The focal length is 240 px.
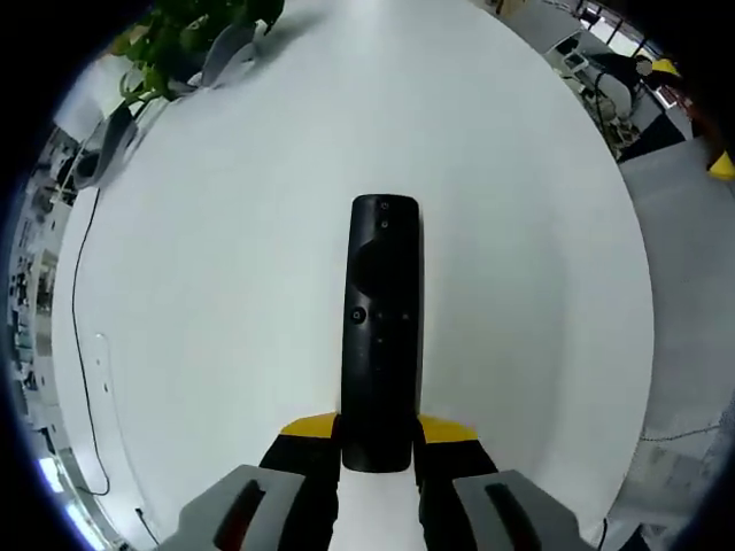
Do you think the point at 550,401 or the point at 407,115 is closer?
the point at 550,401

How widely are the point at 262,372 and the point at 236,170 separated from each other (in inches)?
5.82

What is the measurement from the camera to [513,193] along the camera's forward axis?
0.448 feet

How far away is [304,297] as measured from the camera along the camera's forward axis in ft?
0.423

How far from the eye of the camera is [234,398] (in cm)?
12.1

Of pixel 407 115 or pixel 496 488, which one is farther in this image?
pixel 407 115

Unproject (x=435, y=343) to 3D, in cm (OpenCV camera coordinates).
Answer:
(3.0, 2.6, 12.4)

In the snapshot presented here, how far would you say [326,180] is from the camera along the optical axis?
13.9cm

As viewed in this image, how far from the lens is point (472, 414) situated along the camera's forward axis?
0.118 m

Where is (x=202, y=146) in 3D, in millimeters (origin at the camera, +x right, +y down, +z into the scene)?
(-169, -142, 151)

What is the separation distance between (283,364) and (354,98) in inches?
8.15

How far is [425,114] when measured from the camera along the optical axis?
0.483 ft

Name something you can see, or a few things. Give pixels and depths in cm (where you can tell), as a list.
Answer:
- plant (188,40)
- thin cable (77,341)
- long black remote control (383,327): 10.9 cm

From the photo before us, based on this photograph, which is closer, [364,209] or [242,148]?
[364,209]

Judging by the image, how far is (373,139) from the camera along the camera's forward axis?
144 millimetres

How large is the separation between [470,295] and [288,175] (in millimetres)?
138

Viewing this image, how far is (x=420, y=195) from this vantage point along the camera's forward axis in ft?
0.448

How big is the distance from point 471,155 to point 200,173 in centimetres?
21.8
